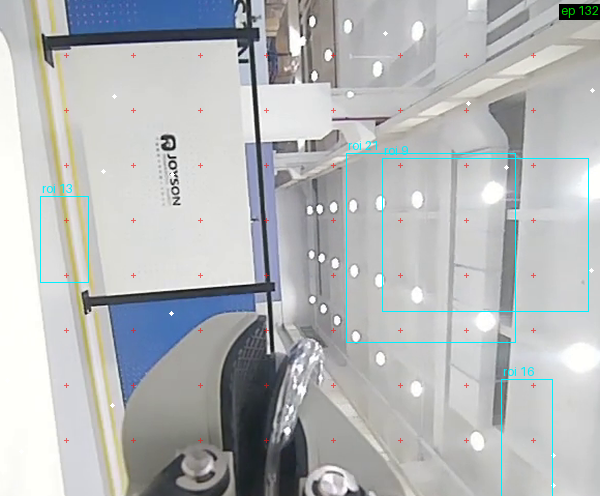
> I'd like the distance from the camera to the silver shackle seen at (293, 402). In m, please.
0.1m
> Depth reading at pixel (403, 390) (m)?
7.2m
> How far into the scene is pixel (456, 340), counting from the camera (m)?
6.2m
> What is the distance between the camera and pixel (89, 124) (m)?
2.9m
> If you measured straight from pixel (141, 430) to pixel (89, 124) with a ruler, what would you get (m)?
3.1m
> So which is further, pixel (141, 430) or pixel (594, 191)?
pixel (594, 191)
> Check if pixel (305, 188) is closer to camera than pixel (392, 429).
no
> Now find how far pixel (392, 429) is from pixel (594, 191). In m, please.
4.4m
